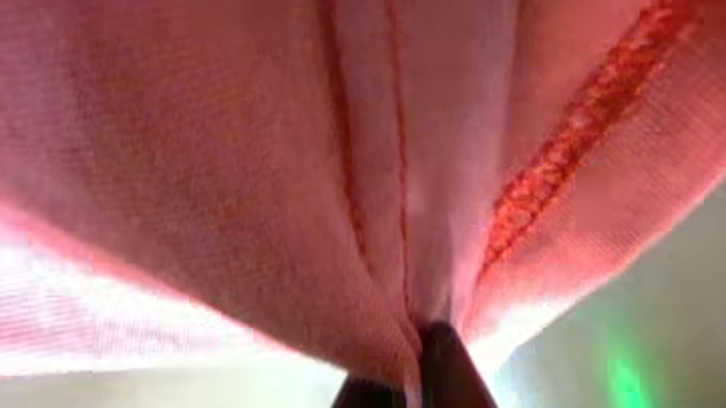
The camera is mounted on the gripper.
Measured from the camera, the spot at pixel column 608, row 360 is 12 centimeters away.
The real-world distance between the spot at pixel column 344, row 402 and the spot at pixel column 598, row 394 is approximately 8 centimeters.
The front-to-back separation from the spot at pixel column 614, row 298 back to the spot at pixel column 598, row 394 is 2 centimeters.
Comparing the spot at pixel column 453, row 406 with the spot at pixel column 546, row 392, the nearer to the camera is the spot at pixel column 453, row 406.
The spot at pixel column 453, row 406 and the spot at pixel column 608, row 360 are 7 centimeters apart.
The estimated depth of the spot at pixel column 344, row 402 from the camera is 7 centimeters.
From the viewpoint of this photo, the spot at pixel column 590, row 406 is 14 centimeters away.
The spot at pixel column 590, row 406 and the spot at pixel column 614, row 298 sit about 3 centimeters from each other.
